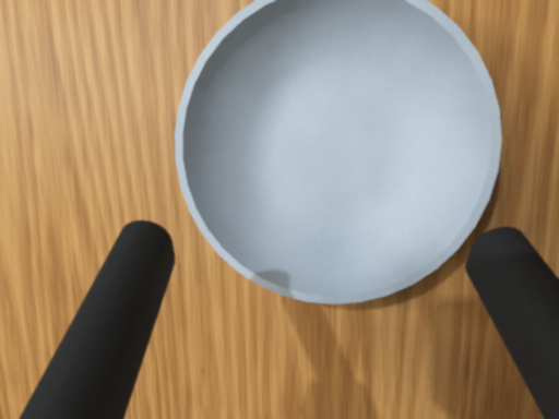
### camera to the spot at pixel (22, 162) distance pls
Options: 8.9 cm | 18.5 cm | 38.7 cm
18.5 cm

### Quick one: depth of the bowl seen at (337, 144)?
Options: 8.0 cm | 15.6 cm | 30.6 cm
15.6 cm

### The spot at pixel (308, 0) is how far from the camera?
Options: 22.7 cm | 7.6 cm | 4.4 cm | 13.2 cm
13.2 cm

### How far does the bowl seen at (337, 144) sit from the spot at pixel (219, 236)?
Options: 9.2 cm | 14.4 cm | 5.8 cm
5.8 cm

